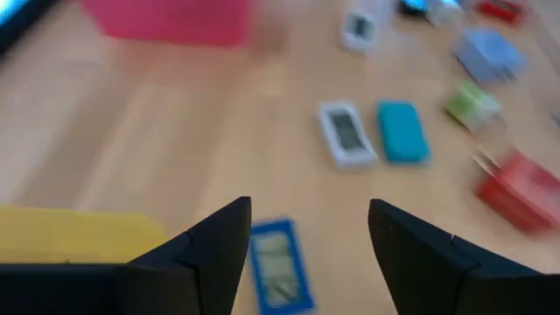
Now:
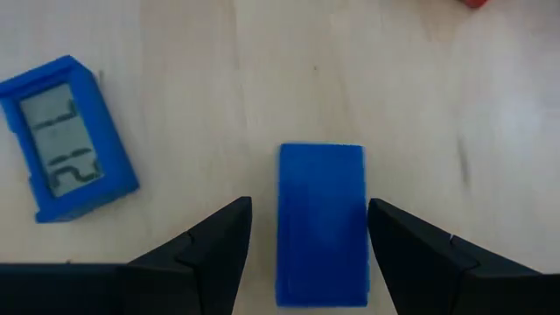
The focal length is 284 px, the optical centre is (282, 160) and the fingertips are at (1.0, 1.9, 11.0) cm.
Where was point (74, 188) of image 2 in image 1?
[281, 303]
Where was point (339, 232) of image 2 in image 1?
out of view
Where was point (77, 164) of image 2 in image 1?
[282, 285]
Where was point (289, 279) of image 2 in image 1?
out of view
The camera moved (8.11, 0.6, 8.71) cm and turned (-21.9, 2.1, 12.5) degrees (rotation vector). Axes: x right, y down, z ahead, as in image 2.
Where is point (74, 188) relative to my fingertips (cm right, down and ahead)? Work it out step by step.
Same point in image 1: (281, 303)
Lens distortion: small
Corrected for the turn = (281, 303) rotated by (21.9, -2.1, -12.5) degrees = (288, 183)
Disparity in x = 288 - 74 = 214 px
Pixels from centre = 288 - 282 = 6 px
Depth = (focal length * move right - pixels from centre * move ahead) / disparity = (284 * 8.11 - 6 * 8.71) / 214 = (2303.24 - 52.26) / 214 = 2250.98 / 214 = 10.5 cm
Right of the camera = (x - centre x) * depth / focal length = (74 - 282) * 10.5 / 284 = -7.7 cm
Down from the camera = (y - centre y) * depth / focal length = (188 - 160) * 10.5 / 284 = 1.0 cm
From the fingertips = (right, down, depth) - fingertips = (-7.7, 1.0, 10.5) - (1.0, 1.9, 11.0) = (-8.7, -0.9, -0.5) cm
Between the fingers? no
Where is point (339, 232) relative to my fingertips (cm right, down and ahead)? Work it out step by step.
Same point in image 1: out of view, so can't triangulate
Depth by eye ~ 10.5 cm
Right of the camera = (x - centre x) * depth / focal length = (339 - 282) * 10.5 / 284 = 2.1 cm
Down from the camera = (y - centre y) * depth / focal length = (232 - 160) * 10.5 / 284 = 2.7 cm
From the fingertips = (right, down, depth) - fingertips = (2.1, 2.7, 10.5) - (1.0, 1.9, 11.0) = (1.1, 0.8, -0.5) cm
Between the fingers? yes
